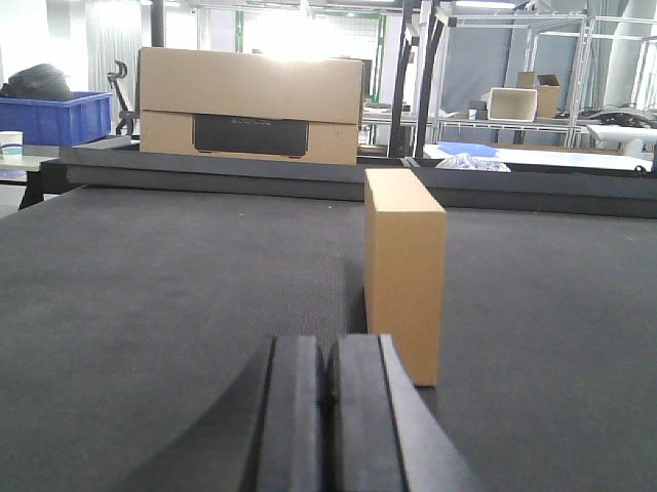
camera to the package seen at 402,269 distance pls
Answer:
~405 millimeters
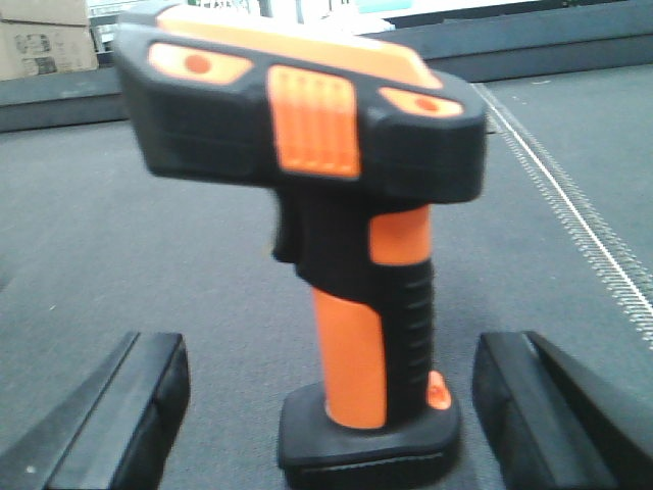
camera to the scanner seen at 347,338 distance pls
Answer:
~185 millimeters
